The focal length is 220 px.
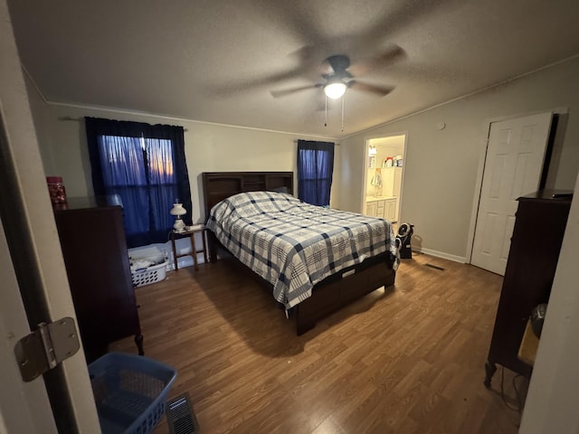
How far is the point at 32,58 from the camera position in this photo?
1587 mm

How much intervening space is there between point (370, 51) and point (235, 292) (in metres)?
2.71

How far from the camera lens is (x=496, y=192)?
9.55 feet

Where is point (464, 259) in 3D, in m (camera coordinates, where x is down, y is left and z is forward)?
(0.62, -2.57, 3.29)

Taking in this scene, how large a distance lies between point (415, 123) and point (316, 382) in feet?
12.7

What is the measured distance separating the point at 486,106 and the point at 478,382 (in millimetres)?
3201

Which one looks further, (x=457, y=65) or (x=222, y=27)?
(x=457, y=65)

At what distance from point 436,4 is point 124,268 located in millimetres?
2681

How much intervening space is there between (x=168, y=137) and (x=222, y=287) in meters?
2.04

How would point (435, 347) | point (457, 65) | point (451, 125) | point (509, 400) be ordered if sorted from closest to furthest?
point (509, 400)
point (435, 347)
point (457, 65)
point (451, 125)

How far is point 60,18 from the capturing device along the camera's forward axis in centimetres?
129

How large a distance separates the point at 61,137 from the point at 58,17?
161 centimetres

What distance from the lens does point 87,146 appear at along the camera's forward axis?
2510 millimetres

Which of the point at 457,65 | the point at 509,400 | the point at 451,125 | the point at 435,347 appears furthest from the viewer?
the point at 451,125

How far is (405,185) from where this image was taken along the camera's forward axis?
391 cm

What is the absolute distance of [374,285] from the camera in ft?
8.01

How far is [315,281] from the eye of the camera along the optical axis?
1.87 metres

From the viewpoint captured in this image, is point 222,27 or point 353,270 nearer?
point 222,27

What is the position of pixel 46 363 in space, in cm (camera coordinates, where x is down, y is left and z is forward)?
(27, 45, 41)

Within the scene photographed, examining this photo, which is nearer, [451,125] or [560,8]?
[560,8]

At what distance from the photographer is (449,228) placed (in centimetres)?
343

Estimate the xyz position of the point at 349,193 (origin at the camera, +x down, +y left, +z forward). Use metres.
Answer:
(-0.51, -1.34, 4.98)

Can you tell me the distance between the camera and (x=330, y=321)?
81.9 inches
